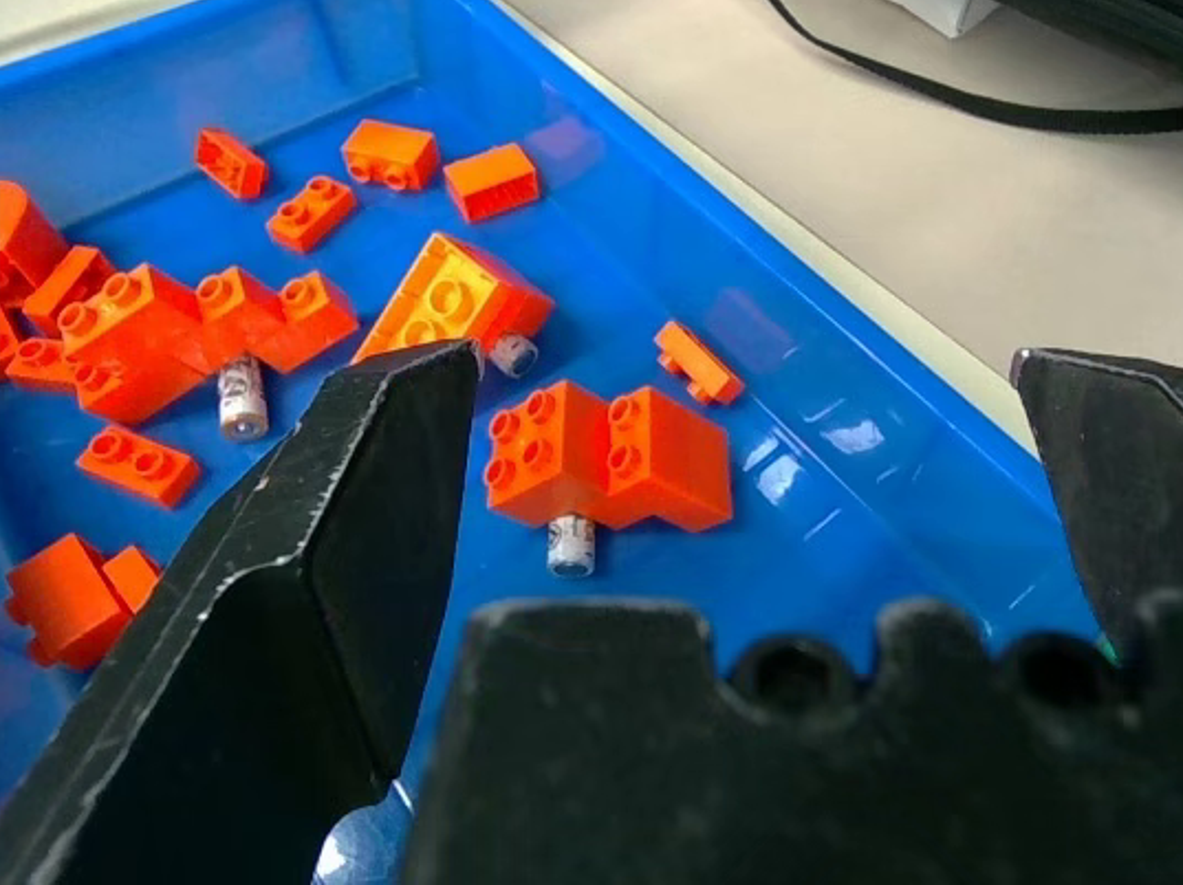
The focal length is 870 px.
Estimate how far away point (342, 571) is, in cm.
6.2
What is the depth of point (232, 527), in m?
0.060
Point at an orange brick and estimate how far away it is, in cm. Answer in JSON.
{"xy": [316, 212], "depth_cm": 29.5}
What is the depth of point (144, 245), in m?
0.293
